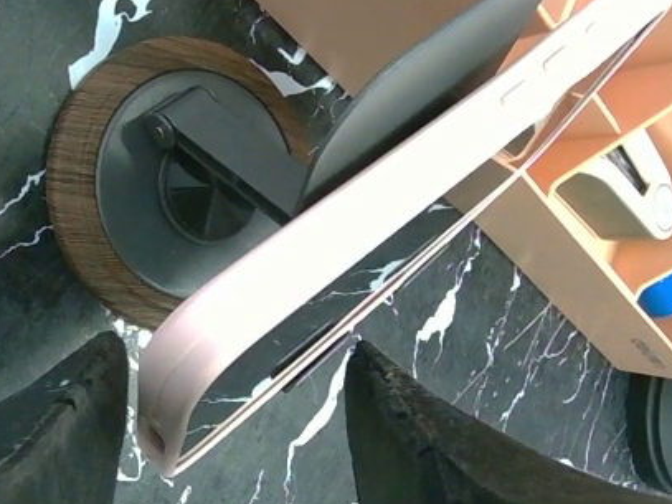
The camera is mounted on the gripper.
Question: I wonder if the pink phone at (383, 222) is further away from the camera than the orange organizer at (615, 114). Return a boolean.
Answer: False

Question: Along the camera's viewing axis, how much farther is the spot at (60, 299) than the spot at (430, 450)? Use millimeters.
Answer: Approximately 113mm

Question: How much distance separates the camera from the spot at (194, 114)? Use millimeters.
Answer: Approximately 200mm

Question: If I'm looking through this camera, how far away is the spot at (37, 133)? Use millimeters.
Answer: Approximately 195mm

